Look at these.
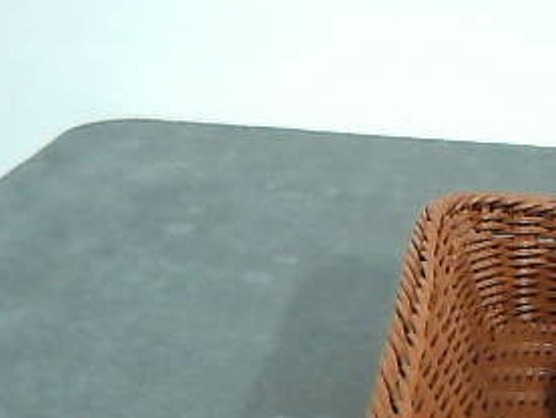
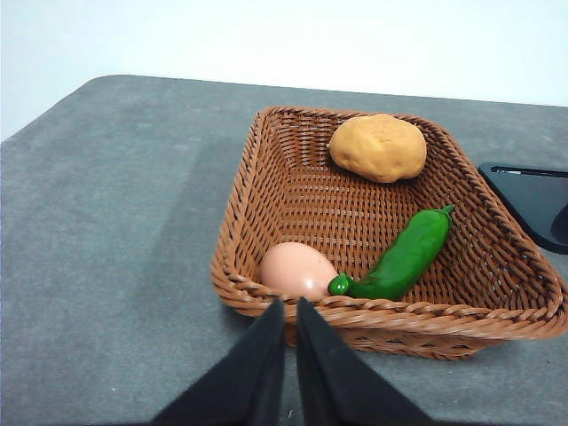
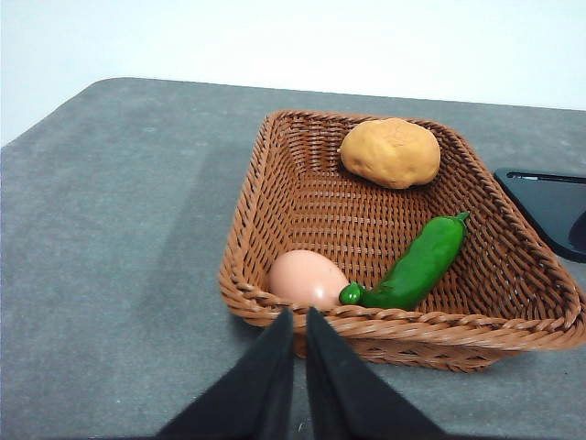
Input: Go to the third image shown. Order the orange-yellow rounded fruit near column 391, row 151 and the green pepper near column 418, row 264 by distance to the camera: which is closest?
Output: the green pepper
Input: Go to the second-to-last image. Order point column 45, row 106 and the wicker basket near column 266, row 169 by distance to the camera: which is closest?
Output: the wicker basket near column 266, row 169
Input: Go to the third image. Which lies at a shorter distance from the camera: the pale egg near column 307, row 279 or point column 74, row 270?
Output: the pale egg near column 307, row 279
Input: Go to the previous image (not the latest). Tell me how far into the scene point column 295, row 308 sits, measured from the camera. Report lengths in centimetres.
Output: 20.2cm
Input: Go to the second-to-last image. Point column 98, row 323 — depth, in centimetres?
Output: 25.5cm
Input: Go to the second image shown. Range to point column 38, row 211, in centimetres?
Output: 34.8cm
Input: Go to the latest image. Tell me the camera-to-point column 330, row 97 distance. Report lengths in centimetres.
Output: 69.5cm
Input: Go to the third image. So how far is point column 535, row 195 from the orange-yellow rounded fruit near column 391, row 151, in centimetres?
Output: 18.6cm
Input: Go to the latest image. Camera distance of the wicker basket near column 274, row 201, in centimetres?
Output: 32.4cm
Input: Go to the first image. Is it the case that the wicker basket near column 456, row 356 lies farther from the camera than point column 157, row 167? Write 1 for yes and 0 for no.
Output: 0
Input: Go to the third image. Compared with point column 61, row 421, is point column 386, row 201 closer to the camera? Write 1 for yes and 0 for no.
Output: 0
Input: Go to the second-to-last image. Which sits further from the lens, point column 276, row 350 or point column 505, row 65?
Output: point column 505, row 65
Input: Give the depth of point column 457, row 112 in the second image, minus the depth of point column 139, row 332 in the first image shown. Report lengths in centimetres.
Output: 21.8cm
